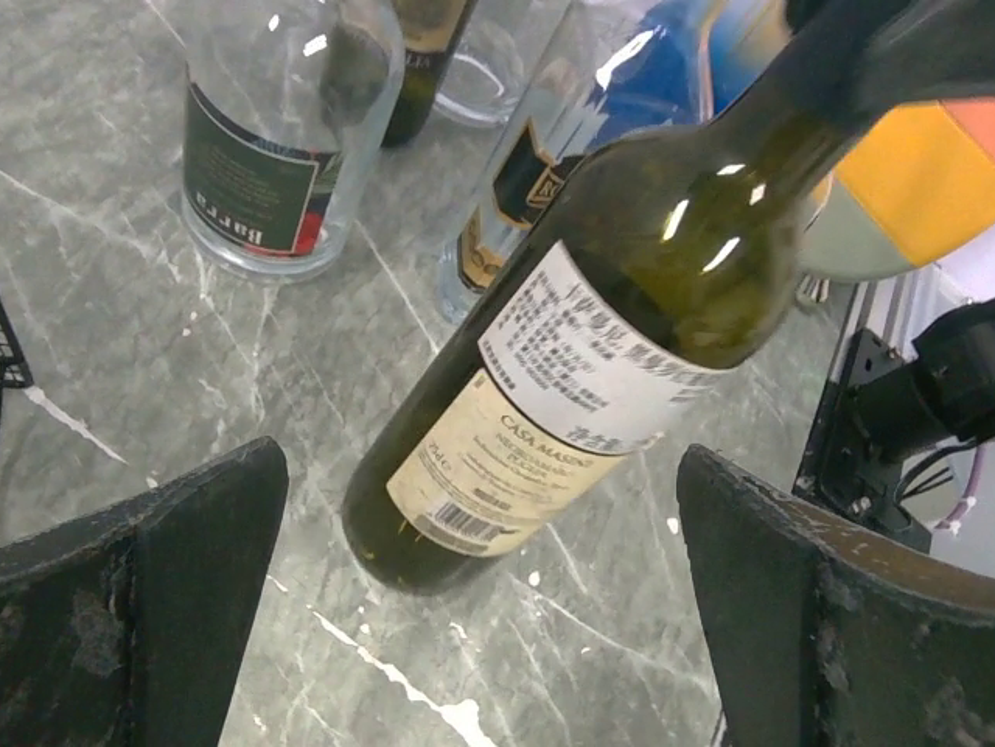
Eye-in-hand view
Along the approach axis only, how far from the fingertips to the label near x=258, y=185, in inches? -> 7.1 in
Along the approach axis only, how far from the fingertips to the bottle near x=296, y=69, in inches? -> 7.5 in
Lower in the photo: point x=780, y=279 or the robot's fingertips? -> the robot's fingertips
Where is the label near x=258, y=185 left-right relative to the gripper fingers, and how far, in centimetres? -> left 11.0 cm
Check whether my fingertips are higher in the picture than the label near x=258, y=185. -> no
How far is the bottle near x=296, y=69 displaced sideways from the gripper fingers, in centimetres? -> left 8.2 cm
